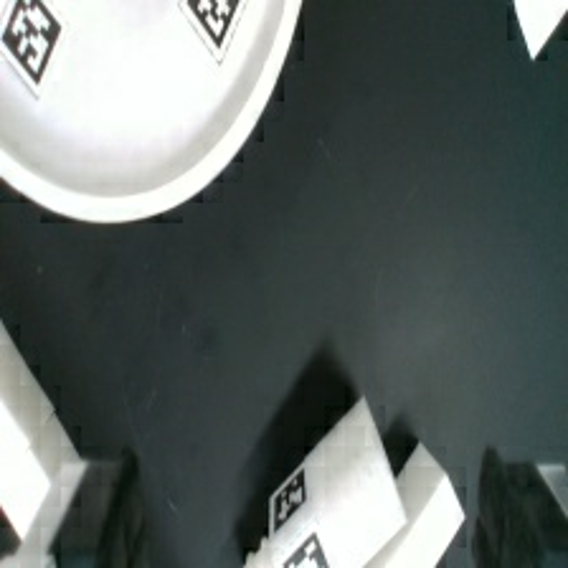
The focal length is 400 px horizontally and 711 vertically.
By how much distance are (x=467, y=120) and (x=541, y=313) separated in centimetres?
9.0

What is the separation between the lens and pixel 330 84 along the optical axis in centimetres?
22.9

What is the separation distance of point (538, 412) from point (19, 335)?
316 millimetres

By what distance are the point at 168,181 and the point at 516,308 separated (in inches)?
8.65

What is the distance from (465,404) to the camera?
25.9 cm

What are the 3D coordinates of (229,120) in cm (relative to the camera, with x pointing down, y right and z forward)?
(-4.4, -2.9, 19.8)

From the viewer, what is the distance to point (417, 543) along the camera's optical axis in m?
0.22

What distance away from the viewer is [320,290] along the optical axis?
236 mm

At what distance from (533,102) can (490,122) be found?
31 millimetres

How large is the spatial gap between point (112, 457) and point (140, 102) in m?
0.11

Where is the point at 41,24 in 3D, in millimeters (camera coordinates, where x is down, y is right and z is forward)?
(-70, -119, 194)

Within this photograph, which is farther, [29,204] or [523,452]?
[523,452]

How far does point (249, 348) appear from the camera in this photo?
0.758ft

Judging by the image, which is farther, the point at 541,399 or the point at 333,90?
the point at 541,399

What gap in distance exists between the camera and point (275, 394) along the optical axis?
0.773 ft

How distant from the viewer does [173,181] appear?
0.20 meters

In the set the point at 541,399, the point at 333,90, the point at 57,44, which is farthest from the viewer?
the point at 541,399

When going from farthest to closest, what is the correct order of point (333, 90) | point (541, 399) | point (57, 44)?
1. point (541, 399)
2. point (333, 90)
3. point (57, 44)

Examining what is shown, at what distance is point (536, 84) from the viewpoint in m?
0.25

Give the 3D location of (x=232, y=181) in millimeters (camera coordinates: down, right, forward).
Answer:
(-31, -31, 223)

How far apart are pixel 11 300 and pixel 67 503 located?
0.17 metres

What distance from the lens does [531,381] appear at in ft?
0.88

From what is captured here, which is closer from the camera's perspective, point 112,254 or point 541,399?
point 112,254
